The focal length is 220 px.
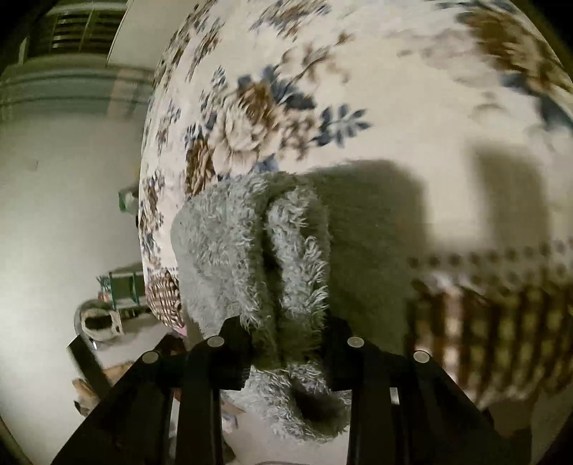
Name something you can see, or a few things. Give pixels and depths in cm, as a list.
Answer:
- grey pants (251, 250): 8.5 cm

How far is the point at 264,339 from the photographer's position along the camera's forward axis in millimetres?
81

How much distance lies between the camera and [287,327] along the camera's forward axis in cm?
8.6

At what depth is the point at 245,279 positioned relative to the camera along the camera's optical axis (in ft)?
0.274

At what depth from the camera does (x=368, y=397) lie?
46mm

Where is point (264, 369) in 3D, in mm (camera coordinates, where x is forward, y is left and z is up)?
(82, 10, -53)

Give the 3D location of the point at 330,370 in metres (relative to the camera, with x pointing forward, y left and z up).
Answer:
(0.064, -0.014, -0.042)

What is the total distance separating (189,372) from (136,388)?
0.79 inches

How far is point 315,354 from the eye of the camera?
0.082 meters

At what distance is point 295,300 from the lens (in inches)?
3.37

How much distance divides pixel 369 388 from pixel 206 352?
55 mm

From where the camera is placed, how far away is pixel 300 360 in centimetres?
8.3

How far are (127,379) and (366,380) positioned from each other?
0.249 feet

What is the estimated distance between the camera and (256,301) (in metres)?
0.083

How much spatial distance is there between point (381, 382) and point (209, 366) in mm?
54
